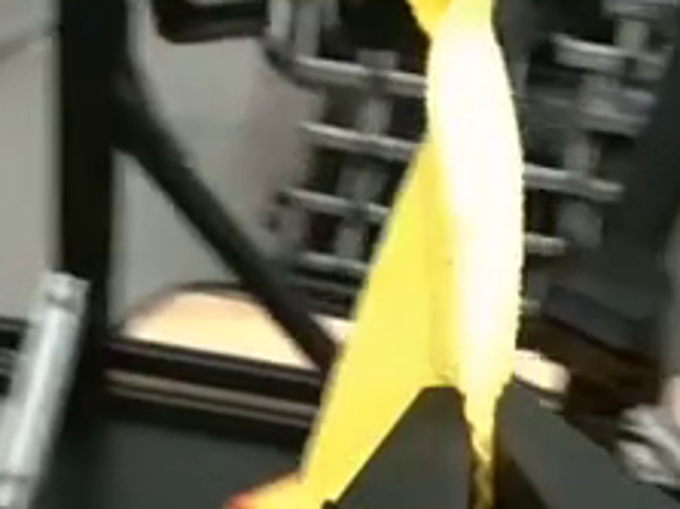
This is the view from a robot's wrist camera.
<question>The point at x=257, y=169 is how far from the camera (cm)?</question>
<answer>276.9</answer>
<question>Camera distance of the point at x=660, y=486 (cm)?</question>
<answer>66.5</answer>
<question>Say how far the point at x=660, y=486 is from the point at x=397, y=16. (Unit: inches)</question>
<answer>19.8</answer>
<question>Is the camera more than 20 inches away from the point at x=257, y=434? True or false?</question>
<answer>True</answer>
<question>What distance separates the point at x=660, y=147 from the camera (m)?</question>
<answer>0.614</answer>
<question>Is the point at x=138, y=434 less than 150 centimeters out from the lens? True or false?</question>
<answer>True</answer>
